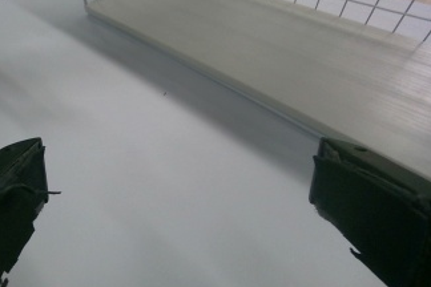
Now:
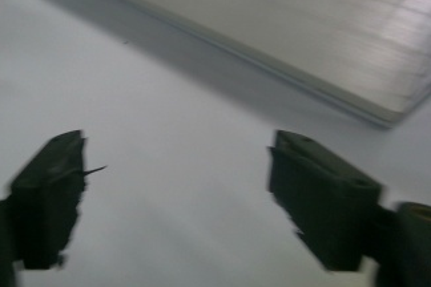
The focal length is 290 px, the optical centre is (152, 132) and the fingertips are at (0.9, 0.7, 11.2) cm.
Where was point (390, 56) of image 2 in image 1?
out of view
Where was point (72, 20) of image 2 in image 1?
[116, 69]
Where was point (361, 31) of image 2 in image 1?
[404, 95]
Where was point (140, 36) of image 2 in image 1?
[178, 88]
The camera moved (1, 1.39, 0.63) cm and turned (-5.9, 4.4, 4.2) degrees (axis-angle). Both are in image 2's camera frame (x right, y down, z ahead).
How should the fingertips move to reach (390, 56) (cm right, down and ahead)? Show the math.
In image 1: out of view, so can't triangulate
Depth by eye ~ 21.0 cm
Right of the camera ~ 17.4 cm
Down from the camera ~ -5.6 cm
Offset = (right, down, depth) - fingertips = (17.4, -5.6, 21.0) - (0.9, 0.7, 11.2) = (16.5, -6.3, 9.8) cm
Between the fingers? no
